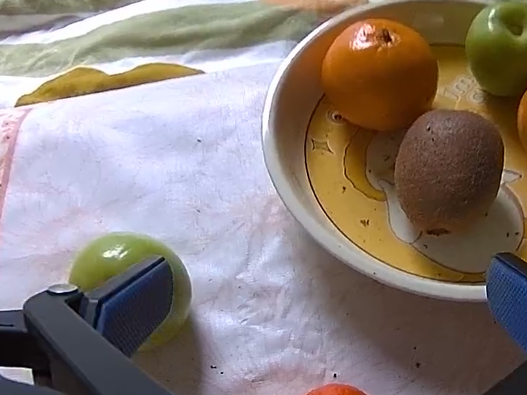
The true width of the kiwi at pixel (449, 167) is 4.9 cm.
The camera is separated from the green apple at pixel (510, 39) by 27.8 cm.
